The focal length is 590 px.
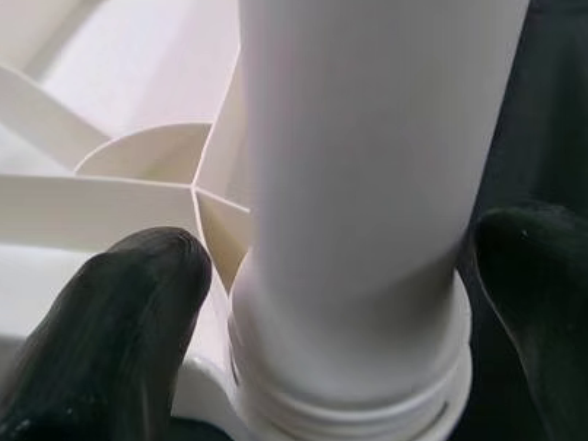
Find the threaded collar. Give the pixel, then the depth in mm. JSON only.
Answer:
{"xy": [353, 418], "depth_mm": 101}

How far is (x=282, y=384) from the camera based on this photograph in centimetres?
10.2

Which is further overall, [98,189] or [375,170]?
[98,189]

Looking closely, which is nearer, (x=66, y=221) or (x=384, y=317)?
(x=384, y=317)

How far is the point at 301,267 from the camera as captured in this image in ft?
0.29

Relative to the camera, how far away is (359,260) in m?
0.08

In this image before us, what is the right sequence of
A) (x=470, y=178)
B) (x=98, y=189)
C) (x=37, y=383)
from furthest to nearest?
(x=98, y=189)
(x=470, y=178)
(x=37, y=383)

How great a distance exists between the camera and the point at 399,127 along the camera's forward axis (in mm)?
70

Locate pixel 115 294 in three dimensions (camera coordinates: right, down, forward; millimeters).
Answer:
(-21, 9, 70)

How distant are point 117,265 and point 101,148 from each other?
0.12m

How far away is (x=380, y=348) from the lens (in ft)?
0.31

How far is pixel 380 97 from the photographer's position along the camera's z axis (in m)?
0.07

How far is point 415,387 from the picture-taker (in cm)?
10.2

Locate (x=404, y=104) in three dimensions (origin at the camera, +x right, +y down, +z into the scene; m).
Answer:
(0.013, -0.014, 0.068)

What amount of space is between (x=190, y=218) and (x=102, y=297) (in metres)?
0.09

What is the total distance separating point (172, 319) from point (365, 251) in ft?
0.09

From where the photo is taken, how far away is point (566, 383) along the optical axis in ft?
0.25

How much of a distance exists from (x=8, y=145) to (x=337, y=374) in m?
0.17
